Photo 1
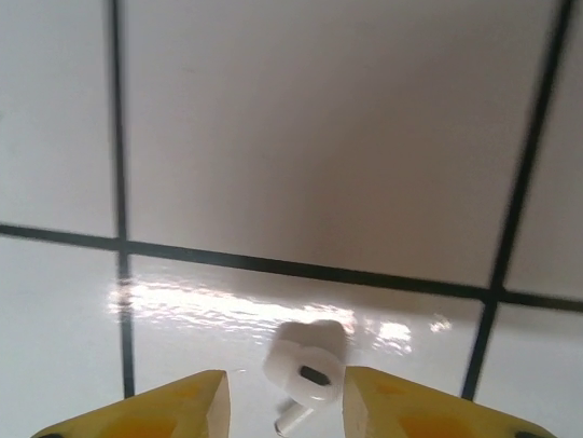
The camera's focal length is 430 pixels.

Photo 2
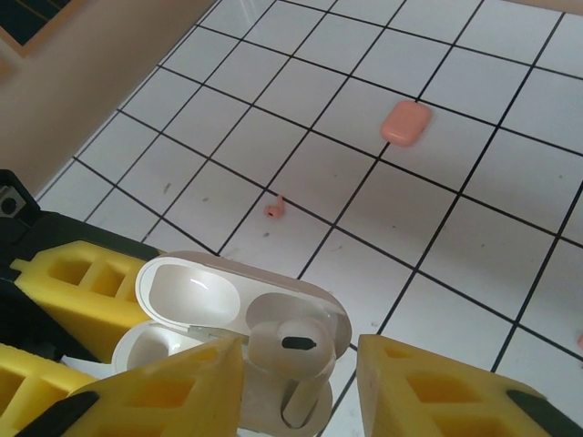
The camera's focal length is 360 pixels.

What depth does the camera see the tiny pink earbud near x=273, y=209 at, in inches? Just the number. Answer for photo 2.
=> 16.7
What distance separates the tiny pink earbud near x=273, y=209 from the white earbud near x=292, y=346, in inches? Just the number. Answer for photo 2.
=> 13.2
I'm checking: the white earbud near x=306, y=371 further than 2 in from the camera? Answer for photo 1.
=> yes
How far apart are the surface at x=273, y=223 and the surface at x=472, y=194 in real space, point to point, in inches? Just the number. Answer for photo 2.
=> 8.8
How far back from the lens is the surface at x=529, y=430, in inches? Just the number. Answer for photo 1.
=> 2.5
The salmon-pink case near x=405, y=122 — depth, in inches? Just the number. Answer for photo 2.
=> 16.6
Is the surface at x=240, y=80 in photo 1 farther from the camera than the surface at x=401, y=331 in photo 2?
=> no
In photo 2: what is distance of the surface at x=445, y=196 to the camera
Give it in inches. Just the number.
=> 15.5
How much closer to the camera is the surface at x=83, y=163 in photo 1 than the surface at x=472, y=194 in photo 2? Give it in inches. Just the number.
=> 10.8
